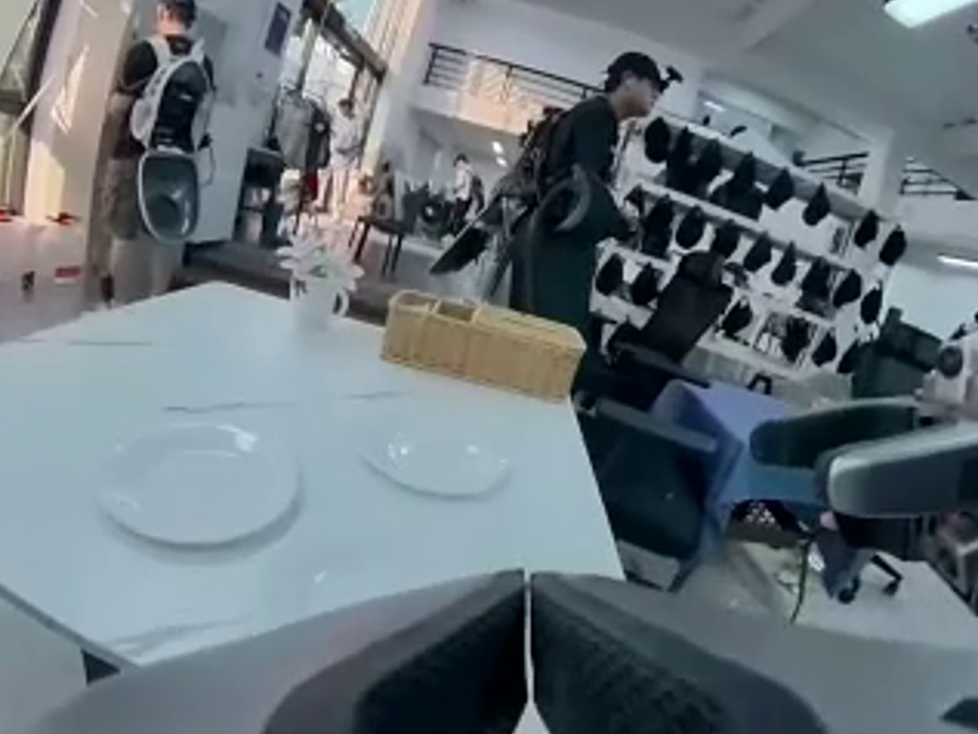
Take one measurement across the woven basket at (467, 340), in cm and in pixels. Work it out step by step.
Actual span ≈ 30.4 cm
Edges: (387, 321), (576, 367)
Span in the image = √((576 - 387)² + (367 - 321)²) = 195 px
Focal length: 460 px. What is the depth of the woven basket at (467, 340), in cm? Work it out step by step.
Depth = focal length × actual span / span in the image = 460 × 30.4 / 195 = 71.7 cm
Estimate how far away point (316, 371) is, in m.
0.602
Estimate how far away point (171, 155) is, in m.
1.964
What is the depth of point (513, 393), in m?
0.735
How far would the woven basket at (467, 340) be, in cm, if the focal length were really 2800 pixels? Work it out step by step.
Depth = focal length × actual span / span in the image = 2800 × 30.4 / 195 = 436.5 cm
